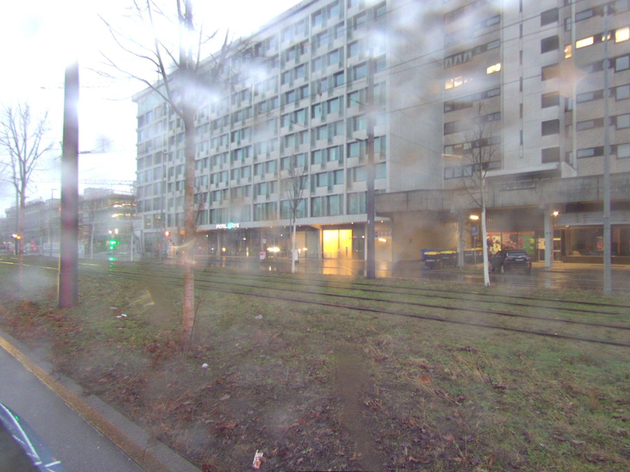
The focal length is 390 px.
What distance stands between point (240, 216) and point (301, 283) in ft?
149

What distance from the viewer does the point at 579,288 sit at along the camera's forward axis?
40.9ft

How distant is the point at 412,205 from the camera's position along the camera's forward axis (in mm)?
35147

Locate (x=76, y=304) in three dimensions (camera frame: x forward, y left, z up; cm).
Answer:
(876, 517, -144)

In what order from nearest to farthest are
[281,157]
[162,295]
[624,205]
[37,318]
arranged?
[37,318] → [162,295] → [624,205] → [281,157]

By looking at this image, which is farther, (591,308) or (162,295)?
(162,295)

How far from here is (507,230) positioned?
1483 inches

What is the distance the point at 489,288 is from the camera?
13.0 m

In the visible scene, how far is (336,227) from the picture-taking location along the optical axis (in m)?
48.2

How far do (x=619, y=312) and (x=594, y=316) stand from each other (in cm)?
74

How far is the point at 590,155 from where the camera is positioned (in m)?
38.1

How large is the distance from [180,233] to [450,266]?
52.6 meters

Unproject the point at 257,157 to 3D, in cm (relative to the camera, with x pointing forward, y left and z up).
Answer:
(5610, 812, 1077)

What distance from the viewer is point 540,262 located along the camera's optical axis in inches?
1425

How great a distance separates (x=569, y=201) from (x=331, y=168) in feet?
82.8

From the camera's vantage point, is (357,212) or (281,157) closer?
(357,212)

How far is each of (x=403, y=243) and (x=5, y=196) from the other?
108ft

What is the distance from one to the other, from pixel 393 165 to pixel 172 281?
3035cm

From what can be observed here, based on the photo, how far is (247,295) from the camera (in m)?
10.7

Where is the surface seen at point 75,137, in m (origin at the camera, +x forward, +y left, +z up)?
(8.83, 5.24, 2.09)

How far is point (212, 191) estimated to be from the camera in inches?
2519

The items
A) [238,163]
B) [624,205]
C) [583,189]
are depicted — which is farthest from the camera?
[238,163]

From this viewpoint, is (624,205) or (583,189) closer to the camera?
(583,189)
